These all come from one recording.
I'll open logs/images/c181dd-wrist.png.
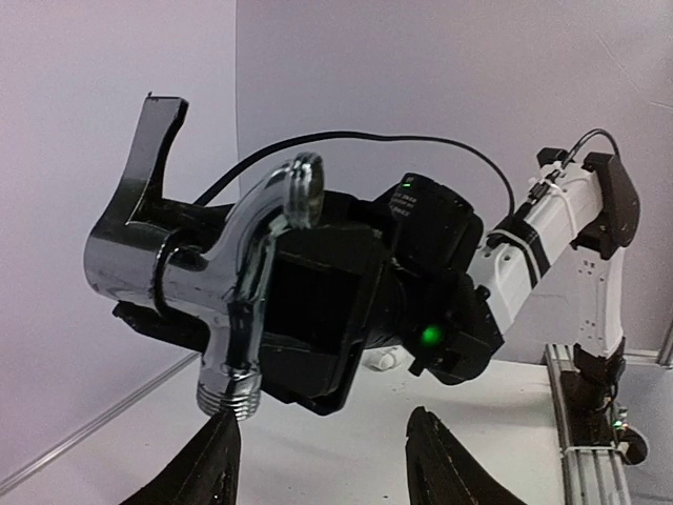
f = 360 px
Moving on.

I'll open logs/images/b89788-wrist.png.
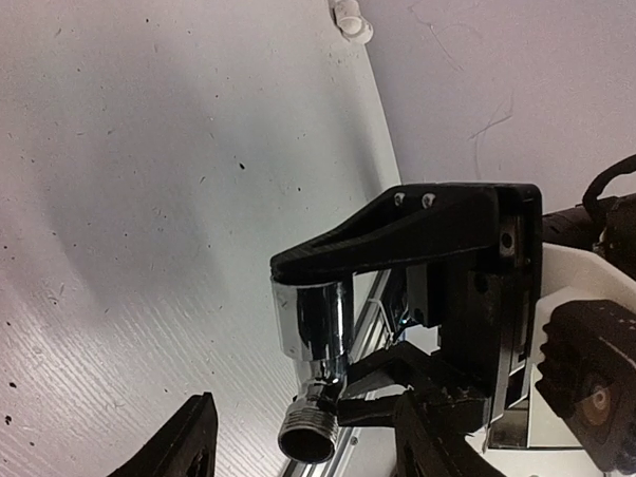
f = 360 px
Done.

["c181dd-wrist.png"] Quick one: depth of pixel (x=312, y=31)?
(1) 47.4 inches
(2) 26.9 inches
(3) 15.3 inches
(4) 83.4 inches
(2)
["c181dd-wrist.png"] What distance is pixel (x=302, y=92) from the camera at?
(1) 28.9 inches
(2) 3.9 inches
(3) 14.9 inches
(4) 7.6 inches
(1)
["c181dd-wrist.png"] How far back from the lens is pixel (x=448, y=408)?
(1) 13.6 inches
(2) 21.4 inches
(2)
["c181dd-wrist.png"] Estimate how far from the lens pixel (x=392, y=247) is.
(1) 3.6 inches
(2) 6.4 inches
(2)
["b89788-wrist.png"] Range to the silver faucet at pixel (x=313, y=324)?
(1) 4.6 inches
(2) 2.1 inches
(1)
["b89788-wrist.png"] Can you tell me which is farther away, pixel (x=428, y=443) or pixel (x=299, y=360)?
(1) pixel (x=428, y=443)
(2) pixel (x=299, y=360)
(2)
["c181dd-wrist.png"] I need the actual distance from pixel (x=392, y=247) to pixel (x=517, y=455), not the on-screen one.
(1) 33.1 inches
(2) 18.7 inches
(2)
